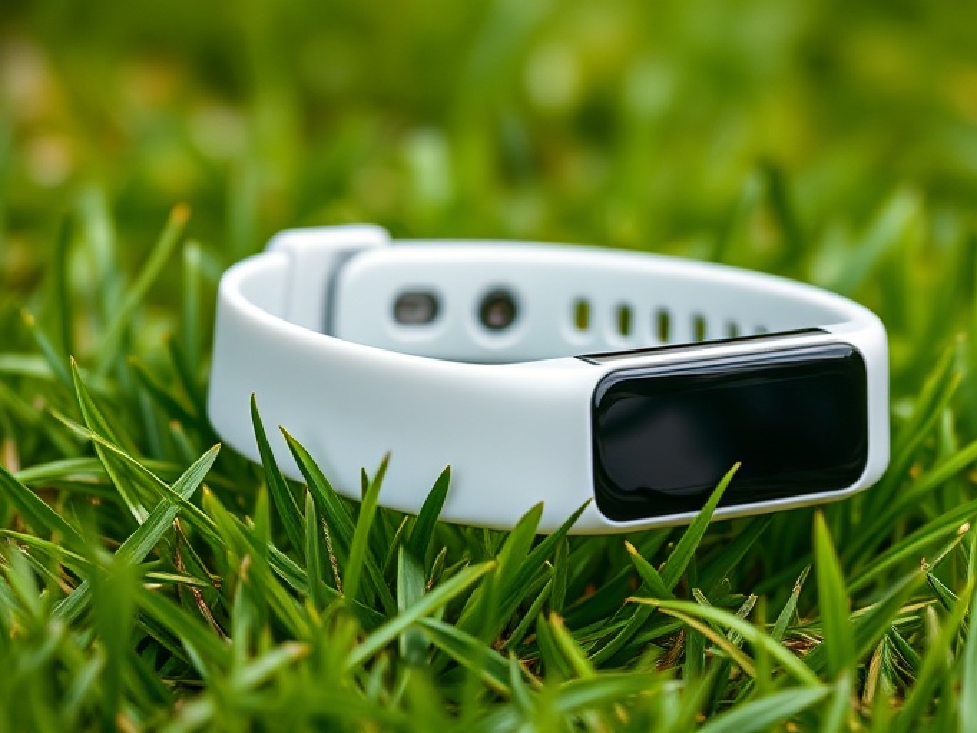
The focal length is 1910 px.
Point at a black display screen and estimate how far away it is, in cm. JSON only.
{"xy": [728, 430], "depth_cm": 17.4}
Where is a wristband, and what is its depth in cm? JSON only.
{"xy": [547, 380], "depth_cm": 17.0}
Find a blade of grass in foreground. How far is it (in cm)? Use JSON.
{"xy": [944, 527], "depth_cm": 18.5}
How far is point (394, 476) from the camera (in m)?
0.175
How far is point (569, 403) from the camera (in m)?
0.170
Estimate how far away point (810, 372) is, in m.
0.178
